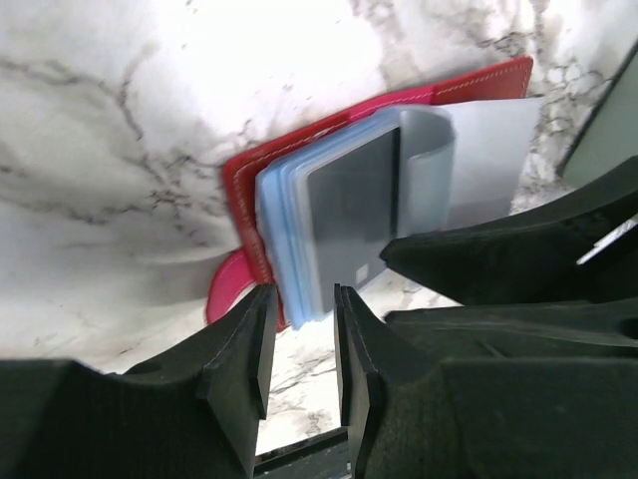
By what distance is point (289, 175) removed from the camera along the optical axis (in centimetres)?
14.4

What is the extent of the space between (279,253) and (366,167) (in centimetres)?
5.2

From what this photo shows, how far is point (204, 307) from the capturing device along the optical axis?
0.173m

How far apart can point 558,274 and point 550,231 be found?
0.027 meters

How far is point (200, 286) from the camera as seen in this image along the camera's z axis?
16.6cm

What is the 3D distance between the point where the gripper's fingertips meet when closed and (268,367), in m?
0.036

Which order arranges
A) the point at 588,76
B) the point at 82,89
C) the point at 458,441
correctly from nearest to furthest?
1. the point at 458,441
2. the point at 82,89
3. the point at 588,76

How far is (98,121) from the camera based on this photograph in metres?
0.111

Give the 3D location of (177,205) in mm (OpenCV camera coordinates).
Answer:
(-52, -14, 139)

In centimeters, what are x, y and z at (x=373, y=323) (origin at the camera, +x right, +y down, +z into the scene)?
(1.3, 2.1, 10.1)

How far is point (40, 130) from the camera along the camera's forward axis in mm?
104

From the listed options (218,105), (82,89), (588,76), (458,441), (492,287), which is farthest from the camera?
(588,76)

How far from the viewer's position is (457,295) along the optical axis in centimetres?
19.7

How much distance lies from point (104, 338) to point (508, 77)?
22.6cm

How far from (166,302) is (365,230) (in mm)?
94

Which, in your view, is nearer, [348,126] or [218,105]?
[218,105]

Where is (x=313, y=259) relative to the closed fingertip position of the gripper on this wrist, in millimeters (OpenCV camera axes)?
(3, -12, 25)

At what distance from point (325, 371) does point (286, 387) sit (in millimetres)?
32

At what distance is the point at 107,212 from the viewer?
0.126 m

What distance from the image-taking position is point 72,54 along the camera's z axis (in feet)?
0.326

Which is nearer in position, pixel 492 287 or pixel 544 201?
pixel 492 287

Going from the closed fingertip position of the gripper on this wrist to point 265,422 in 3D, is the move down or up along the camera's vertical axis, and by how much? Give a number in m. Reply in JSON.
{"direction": "down", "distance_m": 0.101}

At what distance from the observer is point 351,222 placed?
7.02 inches

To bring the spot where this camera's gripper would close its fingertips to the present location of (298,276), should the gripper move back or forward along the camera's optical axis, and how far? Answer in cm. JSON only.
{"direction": "forward", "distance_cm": 2.7}

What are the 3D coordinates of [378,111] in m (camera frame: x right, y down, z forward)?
(0.024, -0.057, 0.168)

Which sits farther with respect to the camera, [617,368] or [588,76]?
[588,76]

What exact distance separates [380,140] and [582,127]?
248 millimetres
